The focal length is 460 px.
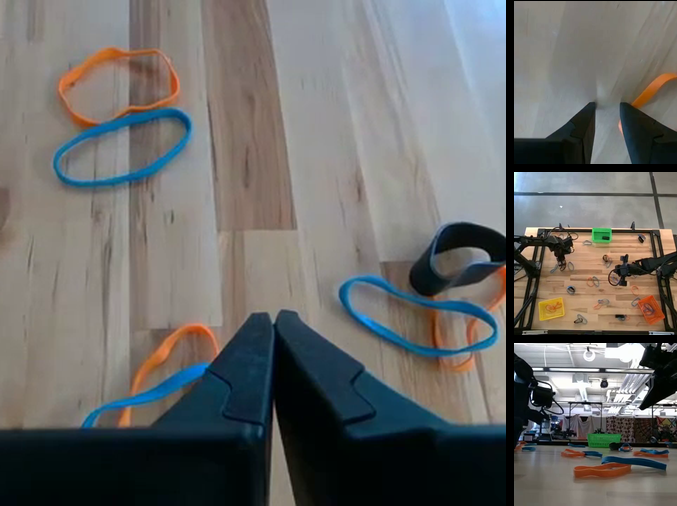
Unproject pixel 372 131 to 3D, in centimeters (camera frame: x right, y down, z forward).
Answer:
(7.1, -7.3, 27.8)

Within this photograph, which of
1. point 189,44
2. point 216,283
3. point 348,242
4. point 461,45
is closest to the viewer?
point 216,283

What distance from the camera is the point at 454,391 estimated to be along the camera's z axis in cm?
23.3

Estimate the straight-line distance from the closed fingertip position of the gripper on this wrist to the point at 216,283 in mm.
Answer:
118

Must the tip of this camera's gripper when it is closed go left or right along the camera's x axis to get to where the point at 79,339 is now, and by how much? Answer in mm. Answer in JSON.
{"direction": "left", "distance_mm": 84}

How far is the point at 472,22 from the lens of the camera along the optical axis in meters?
0.332

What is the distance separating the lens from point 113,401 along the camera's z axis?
19.6cm

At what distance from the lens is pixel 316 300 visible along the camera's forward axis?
0.234 metres

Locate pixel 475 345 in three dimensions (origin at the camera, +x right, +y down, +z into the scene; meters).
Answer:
(0.109, 0.045, 0.228)

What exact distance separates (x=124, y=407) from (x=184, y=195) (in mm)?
107

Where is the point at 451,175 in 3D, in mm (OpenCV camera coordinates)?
(120, -47, 281)

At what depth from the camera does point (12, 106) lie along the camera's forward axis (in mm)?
232

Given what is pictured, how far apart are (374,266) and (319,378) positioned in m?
0.185

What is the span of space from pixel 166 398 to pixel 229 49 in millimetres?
204

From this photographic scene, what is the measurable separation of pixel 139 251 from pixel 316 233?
0.093 m

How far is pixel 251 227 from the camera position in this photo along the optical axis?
0.239 meters

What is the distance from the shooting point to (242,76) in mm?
271

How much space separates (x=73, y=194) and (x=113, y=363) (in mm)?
86

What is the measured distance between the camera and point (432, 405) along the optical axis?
228 mm

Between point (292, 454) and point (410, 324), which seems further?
point (410, 324)

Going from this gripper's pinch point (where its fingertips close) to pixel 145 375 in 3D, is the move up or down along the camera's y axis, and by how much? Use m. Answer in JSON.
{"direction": "down", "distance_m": 0.036}

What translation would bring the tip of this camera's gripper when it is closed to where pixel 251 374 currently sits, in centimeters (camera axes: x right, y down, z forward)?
(-0.6, 0.0, -3.9)

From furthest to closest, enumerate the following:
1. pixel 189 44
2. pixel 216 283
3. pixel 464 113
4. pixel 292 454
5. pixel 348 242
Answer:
pixel 464 113, pixel 189 44, pixel 348 242, pixel 216 283, pixel 292 454

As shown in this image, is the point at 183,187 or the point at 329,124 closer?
the point at 183,187

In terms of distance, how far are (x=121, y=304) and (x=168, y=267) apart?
0.028 m

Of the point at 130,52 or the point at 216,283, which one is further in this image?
the point at 130,52

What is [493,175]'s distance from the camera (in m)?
0.288
